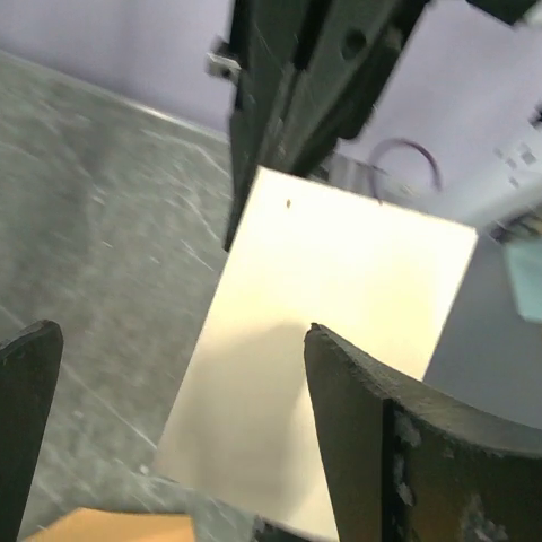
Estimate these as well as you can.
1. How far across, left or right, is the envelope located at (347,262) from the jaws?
Right by 2.1 inches.
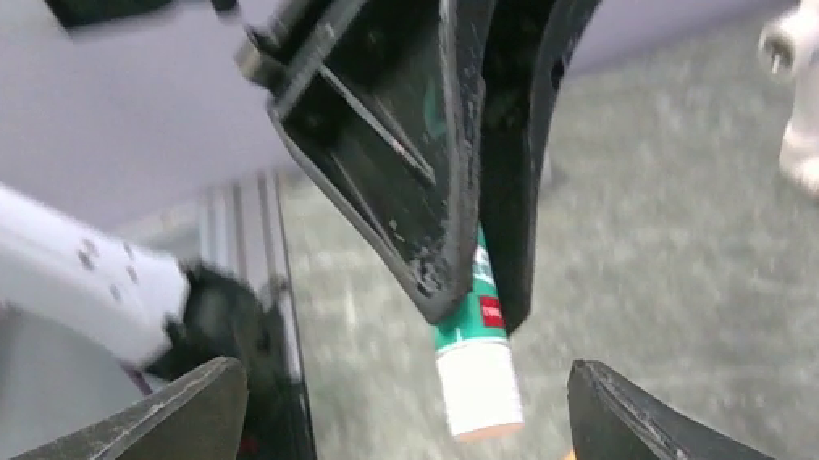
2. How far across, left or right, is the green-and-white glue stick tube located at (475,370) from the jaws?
Right by 0.6 inches.
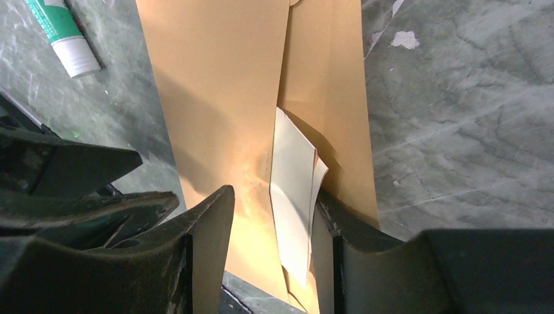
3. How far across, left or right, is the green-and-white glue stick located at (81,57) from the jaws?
Left by 5.0 inches.
